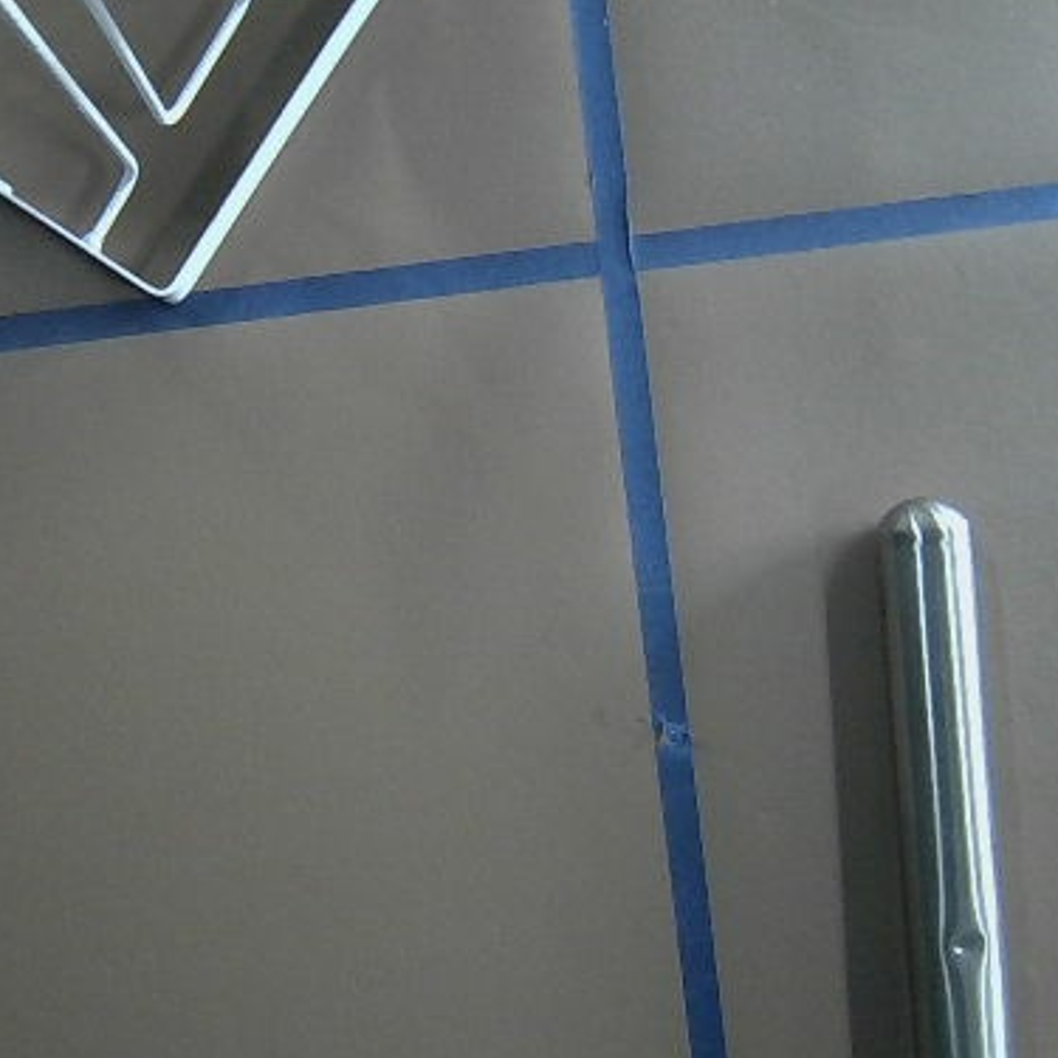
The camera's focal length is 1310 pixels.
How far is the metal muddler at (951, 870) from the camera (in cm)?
33.5
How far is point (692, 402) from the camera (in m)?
0.362
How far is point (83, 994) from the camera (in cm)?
37.2
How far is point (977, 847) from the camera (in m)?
0.349
